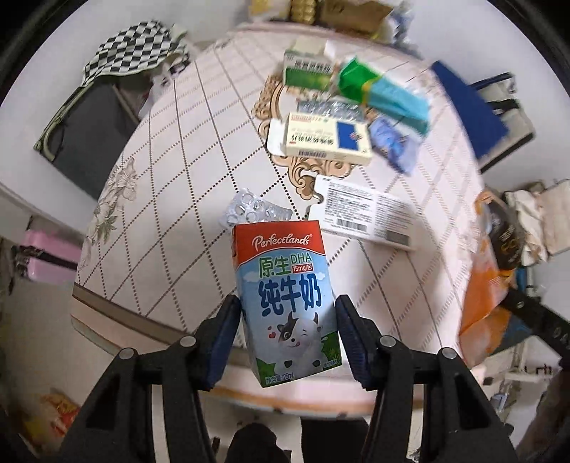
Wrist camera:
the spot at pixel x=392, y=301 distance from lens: 0.28 metres
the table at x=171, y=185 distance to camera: 0.32 metres
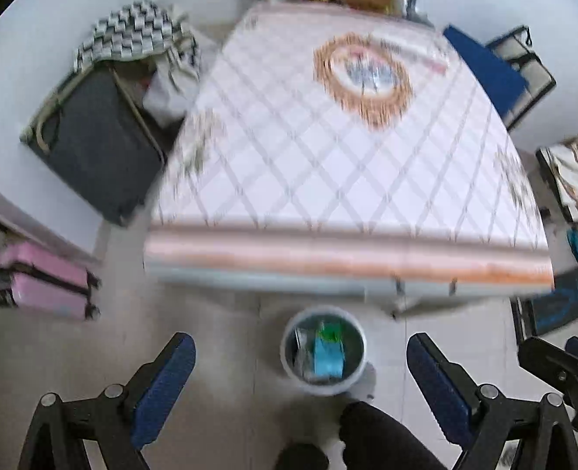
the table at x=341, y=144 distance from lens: 0.43 metres
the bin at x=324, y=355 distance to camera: 0.74 metres
